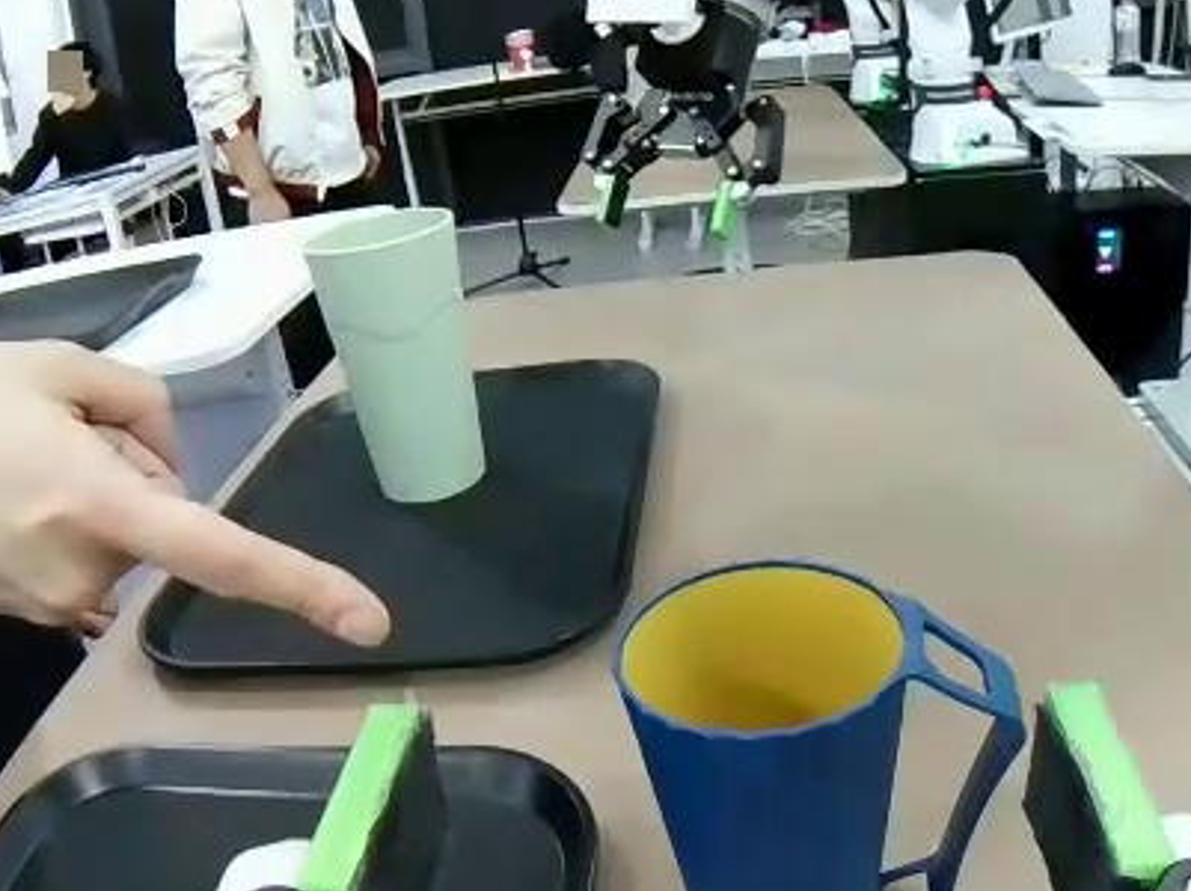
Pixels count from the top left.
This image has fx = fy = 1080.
Prompt: Say which is more distant from the camera: the mint-green cup or the blue mug. Reply in plain English.
Response: The mint-green cup is farther.

Prompt: How long is the mint-green cup please (inches)? Reply in plain English.
Response: 6.6 in or so.

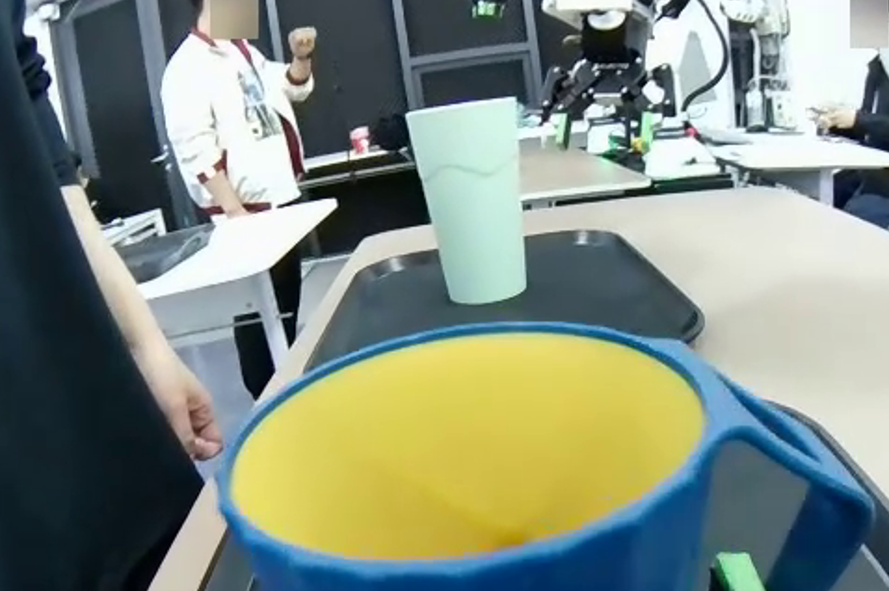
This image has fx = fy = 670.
Prompt: Say which is more distant from the camera: the tray at [586, 277] or the mint-green cup. Reply in plain English.
Response: The tray is farther.

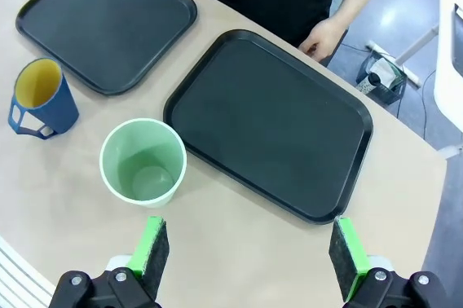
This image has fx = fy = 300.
Prompt: Say which is more distant from the camera: the blue mug or the tray at [254, 112]. Reply in plain English.
Response: The tray is farther.

